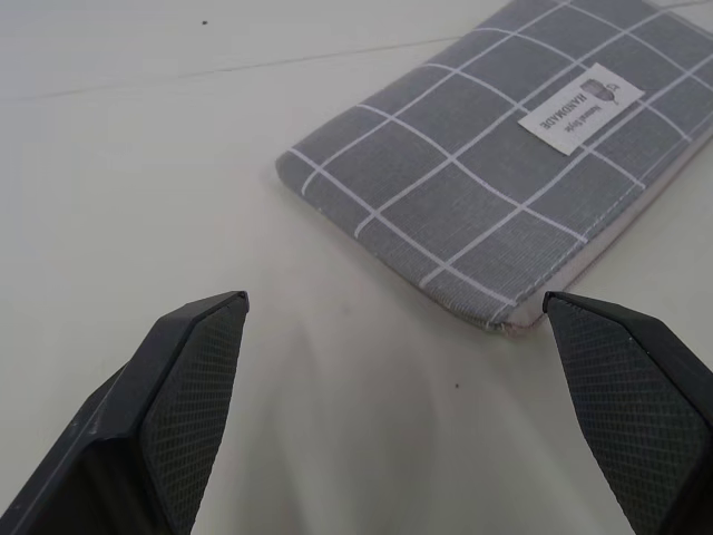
<question>Is the spot at [481, 147] less than 8 cm from the camera?</question>
<answer>No.</answer>
<question>Is the spot at [373, 343] less than 7 cm from the camera?</question>
<answer>No.</answer>
<question>Is the spot at [541, 289] less than 5 cm from the camera?</question>
<answer>No.</answer>
<question>Is the spot at [643, 113] less than 9 cm from the camera?</question>
<answer>No.</answer>
<question>Is the spot at [606, 428] less than 5 cm from the camera?</question>
<answer>No.</answer>
<question>Is the spot at [359, 322] less than 22 cm from the camera?</question>
<answer>Yes.</answer>
<question>Report the depth value at the spot at [631, 115]. Round it.</question>
<answer>Around 16 cm.</answer>
<question>Estimate the real-world distance between the spot at [481, 147] and the spot at [359, 322]. Round it.</question>
<answer>Around 8 cm.</answer>
